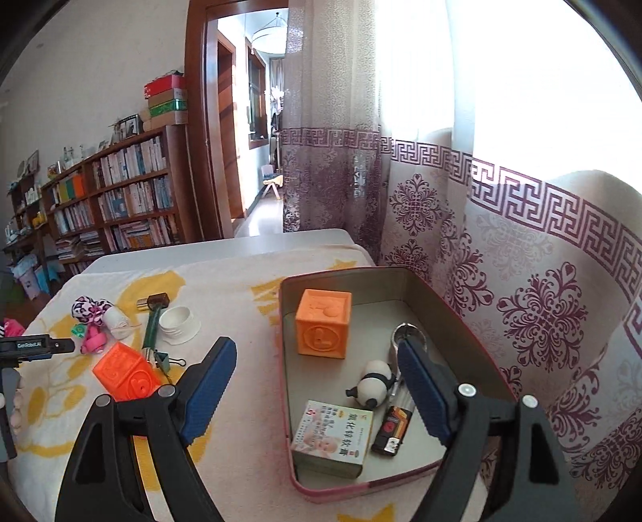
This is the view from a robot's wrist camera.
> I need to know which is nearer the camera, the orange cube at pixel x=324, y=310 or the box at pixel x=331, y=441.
box
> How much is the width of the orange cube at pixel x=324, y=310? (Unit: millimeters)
53
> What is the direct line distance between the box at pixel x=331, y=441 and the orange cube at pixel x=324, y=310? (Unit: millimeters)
138
